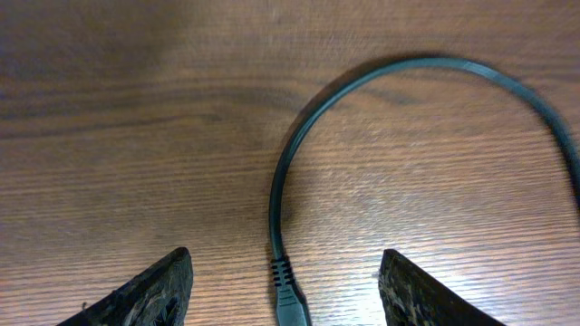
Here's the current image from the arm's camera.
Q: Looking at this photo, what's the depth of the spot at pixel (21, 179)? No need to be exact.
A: 142 mm
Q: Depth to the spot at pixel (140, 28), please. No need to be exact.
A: 150 mm
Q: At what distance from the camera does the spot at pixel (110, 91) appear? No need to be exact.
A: 146 mm
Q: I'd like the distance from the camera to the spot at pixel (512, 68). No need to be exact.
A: 152 mm
